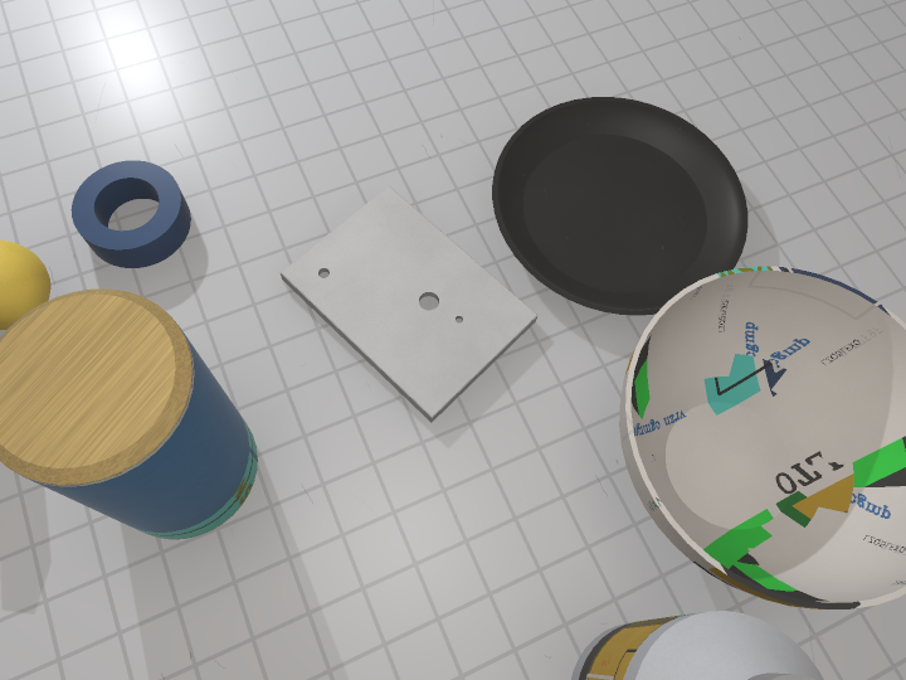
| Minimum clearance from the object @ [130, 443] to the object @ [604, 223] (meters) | 0.157 m |
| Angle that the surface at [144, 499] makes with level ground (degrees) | 90° |
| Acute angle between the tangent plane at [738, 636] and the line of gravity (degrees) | 36° |
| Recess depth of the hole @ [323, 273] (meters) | 0.004 m |
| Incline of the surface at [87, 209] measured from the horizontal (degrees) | 2° |
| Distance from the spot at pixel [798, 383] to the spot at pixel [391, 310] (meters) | 0.201 m |
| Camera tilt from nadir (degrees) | 23° |
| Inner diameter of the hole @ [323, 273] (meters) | 0.006 m |
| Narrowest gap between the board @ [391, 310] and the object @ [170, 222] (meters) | 0.057 m |
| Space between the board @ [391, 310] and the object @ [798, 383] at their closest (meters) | 0.064 m |
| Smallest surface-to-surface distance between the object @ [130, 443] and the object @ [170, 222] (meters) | 0.078 m |
